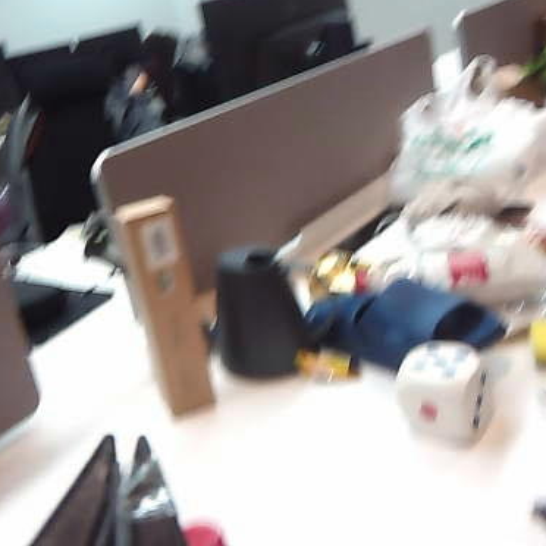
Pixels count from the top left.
Comparing the large die and the black kettle, the more distant object is the black kettle.
The estimated width of the black kettle is 12.1 centimeters.
The large die has a width of 9.9 centimeters.
The real-world length of the black kettle comes to approximately 18.5 centimeters.
